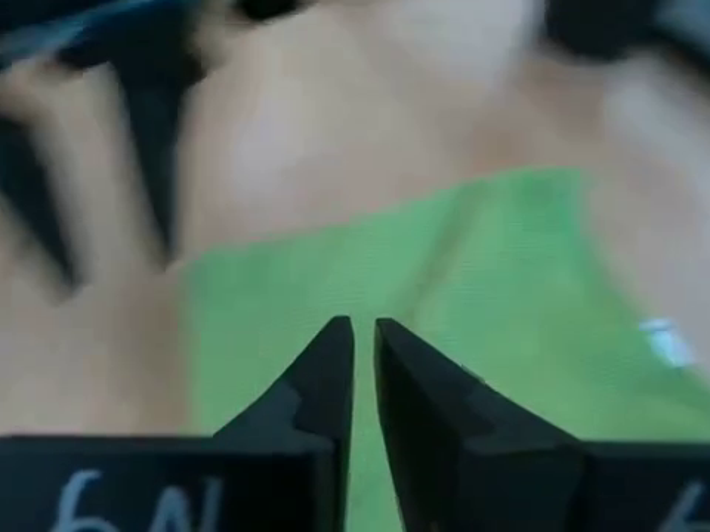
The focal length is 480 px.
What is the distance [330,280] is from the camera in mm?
230

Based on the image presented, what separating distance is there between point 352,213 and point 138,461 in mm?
230

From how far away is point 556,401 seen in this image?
0.674 ft

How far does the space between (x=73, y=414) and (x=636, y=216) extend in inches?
11.85

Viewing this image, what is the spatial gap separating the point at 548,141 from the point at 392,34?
15.4 centimetres

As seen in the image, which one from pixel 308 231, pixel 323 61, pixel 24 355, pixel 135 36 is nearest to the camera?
pixel 135 36

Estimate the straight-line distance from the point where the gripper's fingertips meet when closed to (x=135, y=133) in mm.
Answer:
103

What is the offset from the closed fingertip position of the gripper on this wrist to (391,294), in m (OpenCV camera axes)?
(0.014, -0.005, 0.119)

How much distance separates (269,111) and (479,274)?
16.8cm

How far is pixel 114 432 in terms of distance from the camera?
0.571 ft

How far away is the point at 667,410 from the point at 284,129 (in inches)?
9.60

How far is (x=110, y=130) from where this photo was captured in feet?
0.914

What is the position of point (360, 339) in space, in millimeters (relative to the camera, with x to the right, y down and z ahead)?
(2, 32, 211)

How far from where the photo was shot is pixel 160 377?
0.190 m

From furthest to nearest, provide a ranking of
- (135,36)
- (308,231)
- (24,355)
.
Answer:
(308,231), (24,355), (135,36)

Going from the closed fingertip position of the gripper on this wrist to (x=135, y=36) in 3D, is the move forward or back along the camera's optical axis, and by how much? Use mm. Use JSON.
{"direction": "forward", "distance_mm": 31}

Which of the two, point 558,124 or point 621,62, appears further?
point 621,62

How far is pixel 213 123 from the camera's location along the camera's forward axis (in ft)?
0.960

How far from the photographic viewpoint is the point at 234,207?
0.251 meters

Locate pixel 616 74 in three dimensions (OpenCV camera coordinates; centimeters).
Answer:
(19.9, -14.7, 38.1)

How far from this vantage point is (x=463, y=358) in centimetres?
21.3

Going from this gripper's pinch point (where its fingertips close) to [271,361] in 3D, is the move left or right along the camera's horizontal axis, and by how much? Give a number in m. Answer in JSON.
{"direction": "left", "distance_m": 0.038}

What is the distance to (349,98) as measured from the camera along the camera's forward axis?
1.066ft

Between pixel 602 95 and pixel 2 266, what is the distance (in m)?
0.395

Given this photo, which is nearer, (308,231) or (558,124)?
(308,231)

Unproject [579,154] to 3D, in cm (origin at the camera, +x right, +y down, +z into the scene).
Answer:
(14.1, -7.1, 31.3)

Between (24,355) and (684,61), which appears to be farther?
(684,61)
